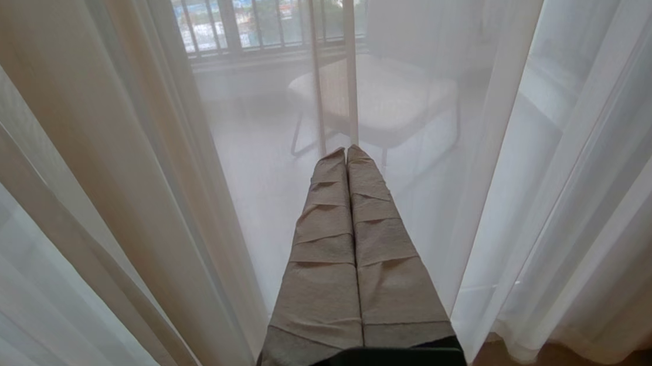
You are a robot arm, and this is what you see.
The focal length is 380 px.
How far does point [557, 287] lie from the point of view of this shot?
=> Roughly 0.951 meters from the viewpoint.
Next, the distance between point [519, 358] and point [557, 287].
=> The distance is about 0.310 meters.
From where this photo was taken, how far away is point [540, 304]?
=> 1.002 meters or so.
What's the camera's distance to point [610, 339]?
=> Roughly 1.072 meters from the viewpoint.
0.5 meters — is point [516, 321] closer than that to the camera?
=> No
